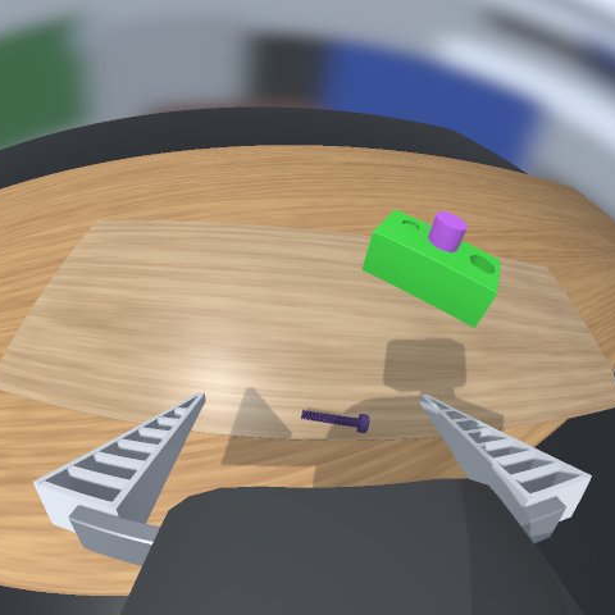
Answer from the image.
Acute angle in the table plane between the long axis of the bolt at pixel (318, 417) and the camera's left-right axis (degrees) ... 7
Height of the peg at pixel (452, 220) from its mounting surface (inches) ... 0.9
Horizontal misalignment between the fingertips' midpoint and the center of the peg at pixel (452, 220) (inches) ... 7.9
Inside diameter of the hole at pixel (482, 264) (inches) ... 1.0
